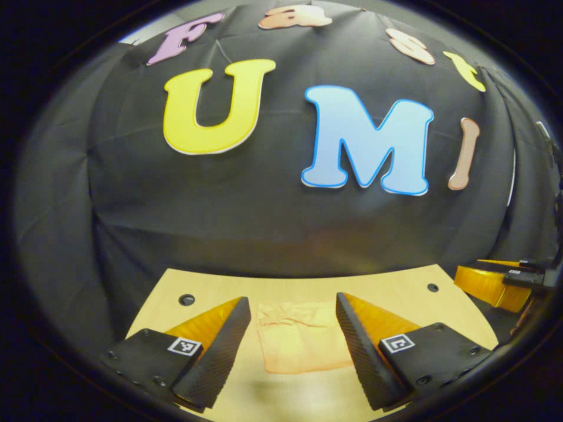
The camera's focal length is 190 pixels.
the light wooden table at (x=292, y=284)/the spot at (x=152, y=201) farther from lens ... light wooden table at (x=292, y=284)
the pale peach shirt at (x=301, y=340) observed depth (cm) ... 38
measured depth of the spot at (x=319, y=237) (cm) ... 55
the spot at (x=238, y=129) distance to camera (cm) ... 43
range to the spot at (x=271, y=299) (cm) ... 53
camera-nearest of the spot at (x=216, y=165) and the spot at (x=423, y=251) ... spot at (x=216, y=165)
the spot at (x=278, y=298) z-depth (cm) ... 54
